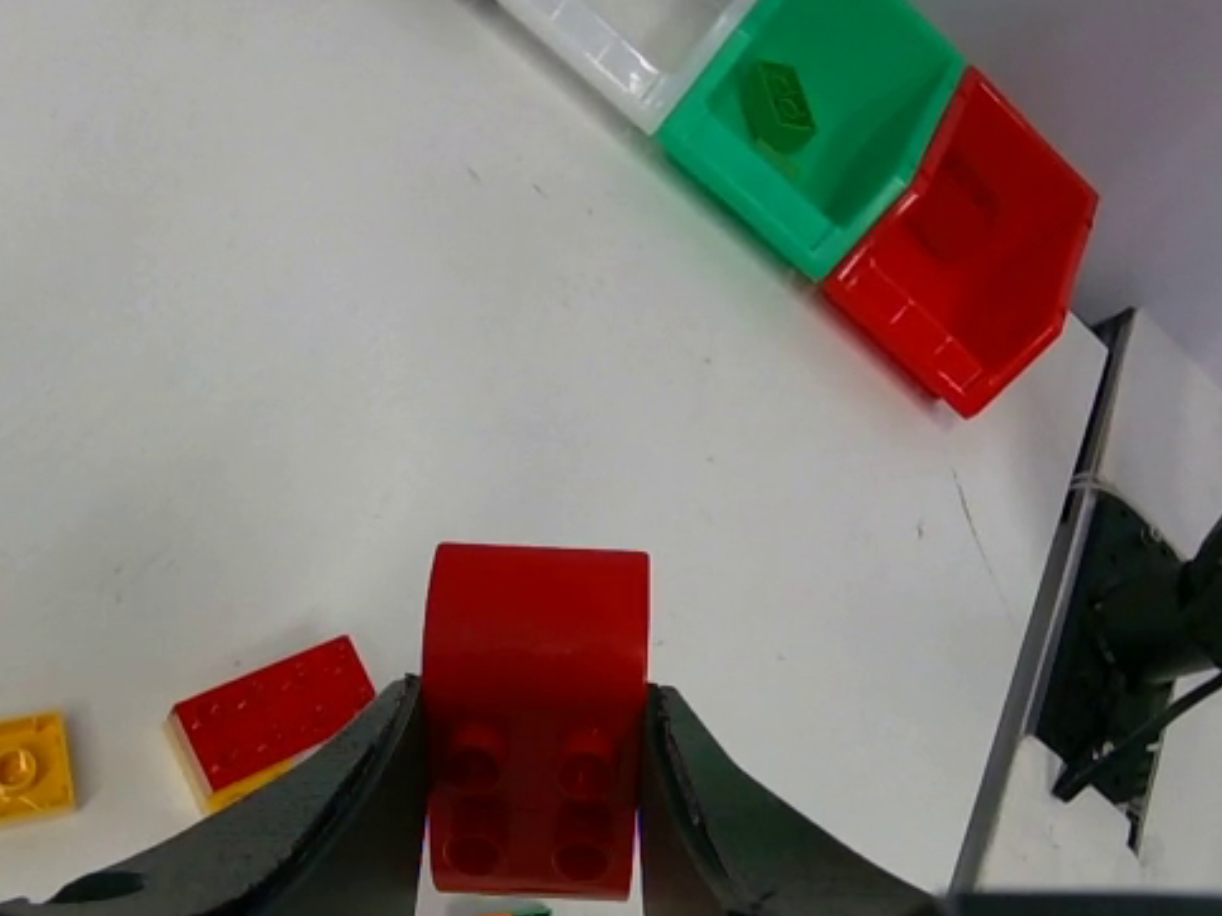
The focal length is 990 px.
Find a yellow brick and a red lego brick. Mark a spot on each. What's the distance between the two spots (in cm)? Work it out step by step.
Yellow brick: at (11, 767), depth: about 31.0 cm
Red lego brick: at (535, 631), depth: about 13.5 cm
Difference in the image plane: about 18.0 cm
Depth difference = 31.0 - 13.5 = 17.5 cm
Distance = sqrt(difference in the image plane^2 + depth difference^2) = sqrt(18.0^2 + 17.5^2) = 25.1 cm
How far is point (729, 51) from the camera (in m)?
0.507
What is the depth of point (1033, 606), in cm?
58.8
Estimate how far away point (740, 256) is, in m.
0.565
